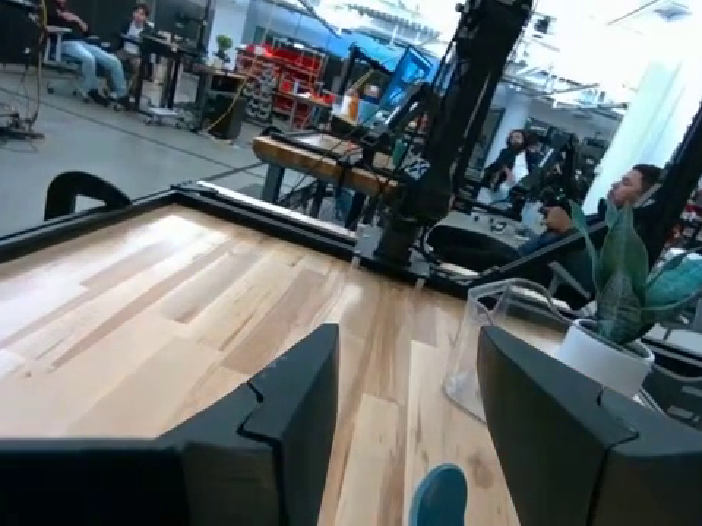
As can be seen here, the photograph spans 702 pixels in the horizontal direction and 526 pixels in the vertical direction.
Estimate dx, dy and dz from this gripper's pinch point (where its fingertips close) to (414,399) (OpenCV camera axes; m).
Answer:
(0.046, 0.112, 0.346)

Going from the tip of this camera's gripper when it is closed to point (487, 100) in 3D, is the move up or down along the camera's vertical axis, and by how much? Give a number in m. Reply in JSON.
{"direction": "up", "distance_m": 0.255}

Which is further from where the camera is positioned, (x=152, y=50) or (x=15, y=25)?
(x=152, y=50)

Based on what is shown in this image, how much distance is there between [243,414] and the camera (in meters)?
0.066

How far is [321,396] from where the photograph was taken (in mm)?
81

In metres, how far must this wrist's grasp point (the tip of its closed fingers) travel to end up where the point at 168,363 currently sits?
0.339

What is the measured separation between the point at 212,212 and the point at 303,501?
2.510 feet

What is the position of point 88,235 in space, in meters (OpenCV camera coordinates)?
(-0.312, -0.032, 0.576)

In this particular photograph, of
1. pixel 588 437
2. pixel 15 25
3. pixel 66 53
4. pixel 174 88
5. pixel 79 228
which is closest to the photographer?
pixel 588 437

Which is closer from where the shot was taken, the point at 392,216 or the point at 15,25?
the point at 392,216

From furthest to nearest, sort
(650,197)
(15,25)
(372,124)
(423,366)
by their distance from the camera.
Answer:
(15,25)
(372,124)
(650,197)
(423,366)

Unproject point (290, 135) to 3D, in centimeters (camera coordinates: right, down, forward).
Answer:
(-26.9, -57.1, 213.6)

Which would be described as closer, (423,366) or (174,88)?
(423,366)

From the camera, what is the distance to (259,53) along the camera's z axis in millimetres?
5039

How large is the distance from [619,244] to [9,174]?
148.43 inches

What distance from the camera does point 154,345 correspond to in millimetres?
413

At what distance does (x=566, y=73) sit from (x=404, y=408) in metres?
5.152

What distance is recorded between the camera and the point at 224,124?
5482mm

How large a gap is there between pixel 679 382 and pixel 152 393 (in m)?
0.673

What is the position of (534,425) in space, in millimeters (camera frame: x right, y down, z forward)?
(30, 27, 76)

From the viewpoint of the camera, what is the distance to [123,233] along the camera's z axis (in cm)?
61.6

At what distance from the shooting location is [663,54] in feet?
13.887

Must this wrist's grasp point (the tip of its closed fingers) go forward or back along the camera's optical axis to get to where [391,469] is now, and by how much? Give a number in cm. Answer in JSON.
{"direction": "forward", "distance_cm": 24.5}

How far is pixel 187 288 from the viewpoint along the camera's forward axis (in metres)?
0.528

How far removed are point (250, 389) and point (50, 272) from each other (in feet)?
1.593

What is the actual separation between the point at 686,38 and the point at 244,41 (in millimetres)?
4310

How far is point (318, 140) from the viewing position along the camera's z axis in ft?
7.315
